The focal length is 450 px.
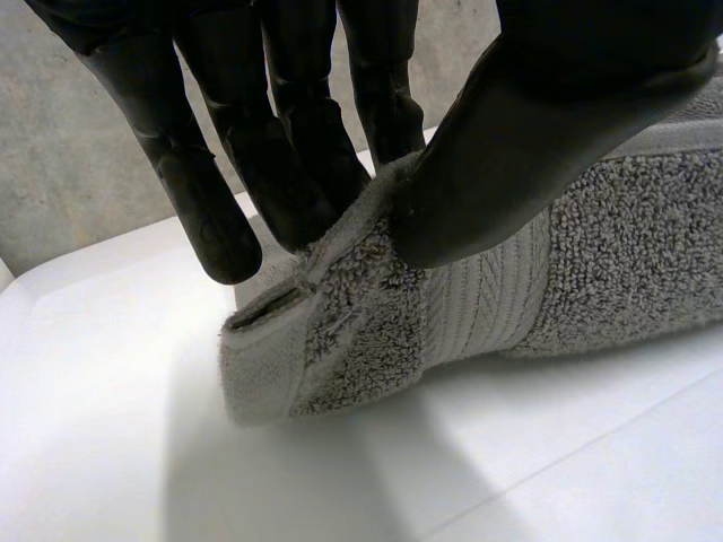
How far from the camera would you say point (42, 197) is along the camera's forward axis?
20.78 inches

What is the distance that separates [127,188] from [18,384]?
327mm

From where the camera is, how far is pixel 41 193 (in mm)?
527

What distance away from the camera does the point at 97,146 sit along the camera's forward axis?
1.734 ft

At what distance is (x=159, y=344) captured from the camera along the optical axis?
0.289 metres

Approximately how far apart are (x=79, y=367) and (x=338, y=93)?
1.519ft

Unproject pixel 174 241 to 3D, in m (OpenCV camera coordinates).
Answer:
(-0.207, -0.037, 0.487)

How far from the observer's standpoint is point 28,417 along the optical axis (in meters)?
0.254

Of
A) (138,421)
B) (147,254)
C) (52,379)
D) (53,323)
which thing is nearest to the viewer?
(138,421)

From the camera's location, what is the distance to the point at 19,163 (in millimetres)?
509

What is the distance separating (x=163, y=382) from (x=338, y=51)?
490 millimetres

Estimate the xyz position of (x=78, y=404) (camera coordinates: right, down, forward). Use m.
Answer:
(-0.164, 0.075, 0.253)

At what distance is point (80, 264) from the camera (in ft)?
1.623

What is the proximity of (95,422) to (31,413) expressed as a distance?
5.5 centimetres

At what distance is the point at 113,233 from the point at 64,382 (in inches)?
13.32

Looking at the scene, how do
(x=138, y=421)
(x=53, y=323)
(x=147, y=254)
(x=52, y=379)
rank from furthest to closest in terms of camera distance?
(x=147, y=254)
(x=53, y=323)
(x=52, y=379)
(x=138, y=421)

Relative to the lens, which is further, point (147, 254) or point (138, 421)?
point (147, 254)

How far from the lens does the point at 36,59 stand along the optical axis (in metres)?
0.482

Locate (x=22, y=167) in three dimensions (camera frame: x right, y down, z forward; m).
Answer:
(-0.396, -0.125, 0.511)

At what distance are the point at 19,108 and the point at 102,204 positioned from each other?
129 millimetres

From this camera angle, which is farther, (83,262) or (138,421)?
(83,262)

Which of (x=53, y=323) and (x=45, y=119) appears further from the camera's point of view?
(x=45, y=119)

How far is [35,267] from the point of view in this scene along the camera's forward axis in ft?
1.794
